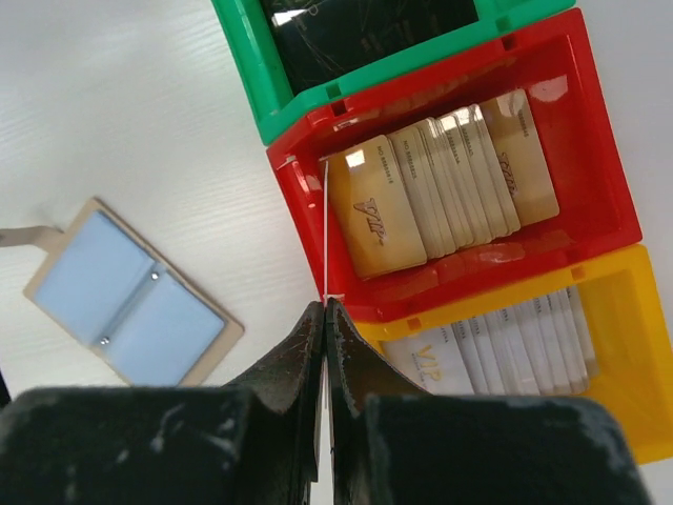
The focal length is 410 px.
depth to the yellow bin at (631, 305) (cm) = 21.9
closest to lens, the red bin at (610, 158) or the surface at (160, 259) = red bin at (610, 158)
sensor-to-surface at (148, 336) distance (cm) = 32.6
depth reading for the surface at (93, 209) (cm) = 31.8
